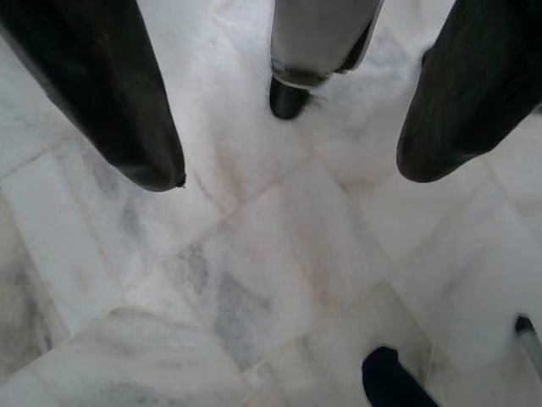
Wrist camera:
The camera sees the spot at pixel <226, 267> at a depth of 25.1 in.
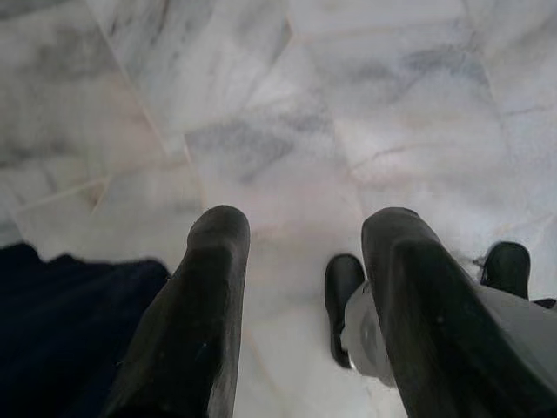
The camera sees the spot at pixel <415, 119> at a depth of 24.5 in.
